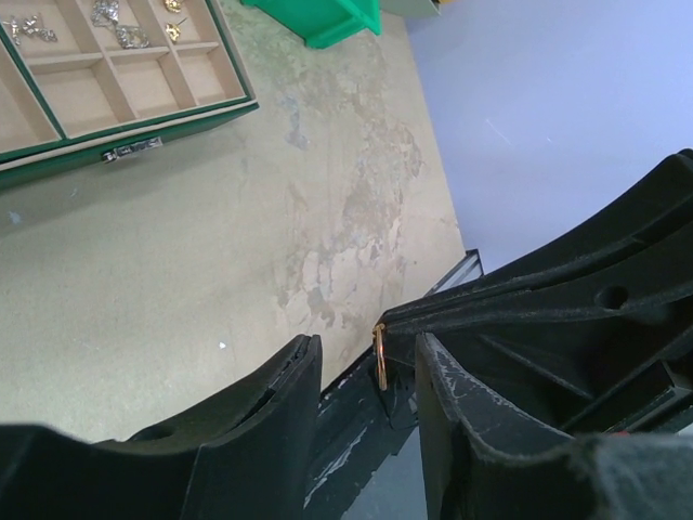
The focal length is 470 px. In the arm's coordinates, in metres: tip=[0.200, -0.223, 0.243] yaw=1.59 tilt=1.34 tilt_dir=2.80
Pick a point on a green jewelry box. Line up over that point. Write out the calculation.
Green jewelry box: at (51, 103)
Spot straight below the gripper: (43, 374)
Gap right in the image ~ -0.044 m
Gap up in the image ~ 0.140 m
Image right, in the arm's axes = (cos(yaw), sin(yaw)) = (cos(1.59), sin(1.59)) = (-0.019, 1.000)
Image up, in the arm's axes = (-sin(yaw), cos(yaw)) = (-1.000, -0.019)
Move = gap right * image right + gap up * image up = -0.044 * (-0.019, 1.000) + 0.140 * (-1.000, -0.019) = (-0.139, -0.047) m
Goal = tip + move = (0.200, -0.223) + (-0.139, -0.047) = (0.061, -0.270) m
Length of the move = sqrt((-0.139)**2 + (-0.047)**2) = 0.147 m
Lined up before moving (within 0.02 m)? 0.147 >= 0.02, so no
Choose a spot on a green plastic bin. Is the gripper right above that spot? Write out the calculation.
Green plastic bin: at (328, 29)
Spot straight below the gripper: (43, 374)
Gap right in the image ~ 0.171 m
Gap up in the image ~ 0.371 m
Image right, in the arm's axes = (cos(yaw), sin(yaw)) = (cos(1.59), sin(1.59)) = (-0.019, 1.000)
Image up, in the arm's axes = (-sin(yaw), cos(yaw)) = (-1.000, -0.019)
Move = gap right * image right + gap up * image up = 0.171 * (-0.019, 1.000) + 0.371 * (-1.000, -0.019) = (-0.374, 0.164) m
Goal = tip + move = (0.200, -0.223) + (-0.374, 0.164) = (-0.174, -0.059) m
Length of the move = sqrt((-0.374)**2 + 0.164**2) = 0.408 m
Lined up (within 0.02 m)? 0.408 >= 0.02, so no
